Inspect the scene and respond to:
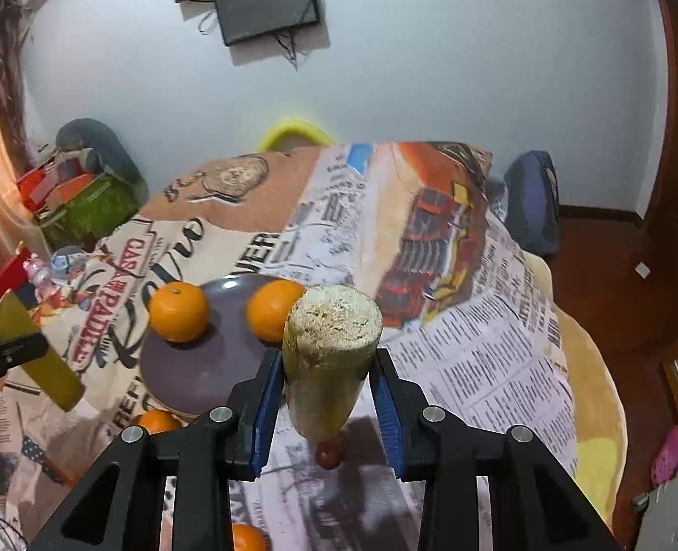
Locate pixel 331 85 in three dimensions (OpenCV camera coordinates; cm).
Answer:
(-2.3, -78.6, 105.7)

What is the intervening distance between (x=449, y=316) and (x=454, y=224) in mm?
153

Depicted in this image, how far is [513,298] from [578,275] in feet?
3.892

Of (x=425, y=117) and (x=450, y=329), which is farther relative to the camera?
(x=425, y=117)

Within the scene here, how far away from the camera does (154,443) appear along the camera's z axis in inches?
2.44

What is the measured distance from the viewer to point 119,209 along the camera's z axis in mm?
1292

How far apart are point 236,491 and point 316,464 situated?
2.68 inches

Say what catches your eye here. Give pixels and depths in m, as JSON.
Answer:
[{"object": "purple plate", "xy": [197, 376], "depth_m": 0.254}, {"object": "tabletop", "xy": [501, 352], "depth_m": 0.233}]

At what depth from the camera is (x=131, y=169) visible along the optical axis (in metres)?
1.239

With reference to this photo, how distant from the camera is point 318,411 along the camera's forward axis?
0.380 feet

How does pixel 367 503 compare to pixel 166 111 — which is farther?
pixel 166 111

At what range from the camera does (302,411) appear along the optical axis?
120 millimetres

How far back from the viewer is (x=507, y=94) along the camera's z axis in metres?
0.976

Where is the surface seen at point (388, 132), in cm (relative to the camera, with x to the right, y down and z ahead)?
(21.8, -62.0, 118.2)

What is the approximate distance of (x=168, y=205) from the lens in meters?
0.499

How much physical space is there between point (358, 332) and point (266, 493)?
0.174m

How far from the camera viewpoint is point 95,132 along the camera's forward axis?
1005 mm
